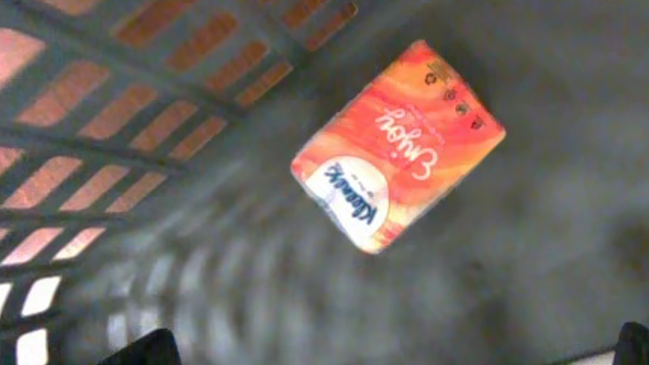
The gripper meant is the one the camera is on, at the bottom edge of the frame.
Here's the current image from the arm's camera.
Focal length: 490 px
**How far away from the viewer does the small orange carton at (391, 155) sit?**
19 cm

